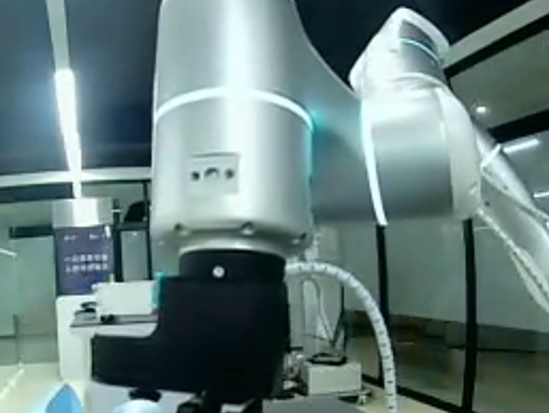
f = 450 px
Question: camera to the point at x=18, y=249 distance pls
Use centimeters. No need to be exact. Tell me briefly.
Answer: Along the camera's viewing axis, the point at x=18, y=249 is 440 centimeters out.

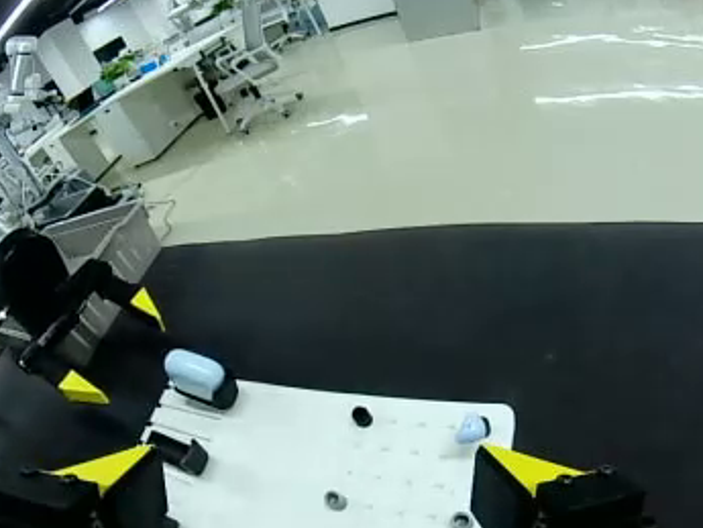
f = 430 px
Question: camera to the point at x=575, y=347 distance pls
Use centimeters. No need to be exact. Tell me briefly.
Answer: Along the camera's viewing axis, the point at x=575, y=347 is 27 centimeters out.

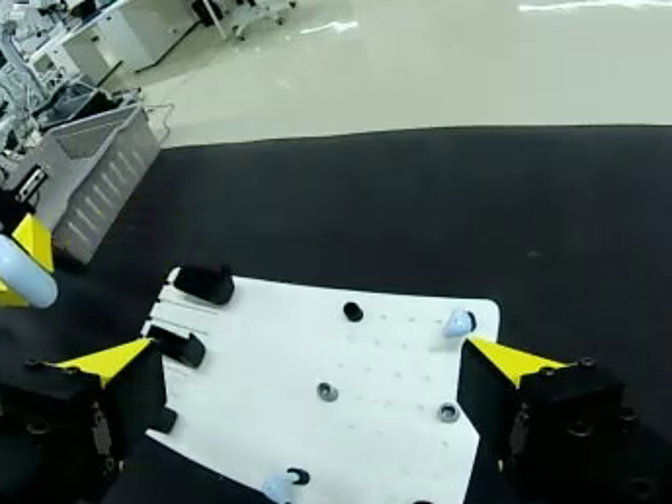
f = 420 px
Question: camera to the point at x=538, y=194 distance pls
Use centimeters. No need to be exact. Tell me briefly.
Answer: Along the camera's viewing axis, the point at x=538, y=194 is 30 centimeters out.

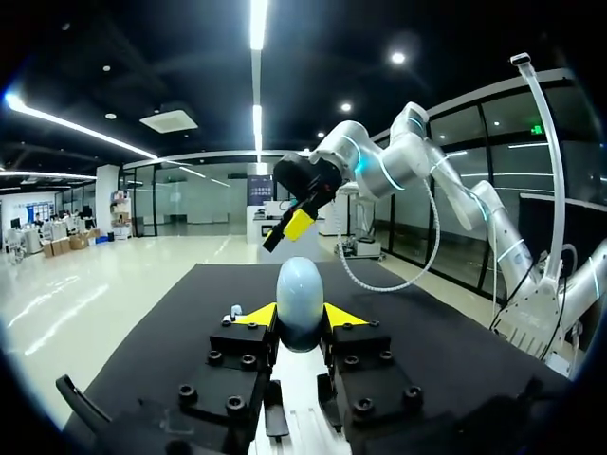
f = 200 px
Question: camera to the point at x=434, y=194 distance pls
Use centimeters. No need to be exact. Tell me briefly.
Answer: Along the camera's viewing axis, the point at x=434, y=194 is 251 centimeters out.

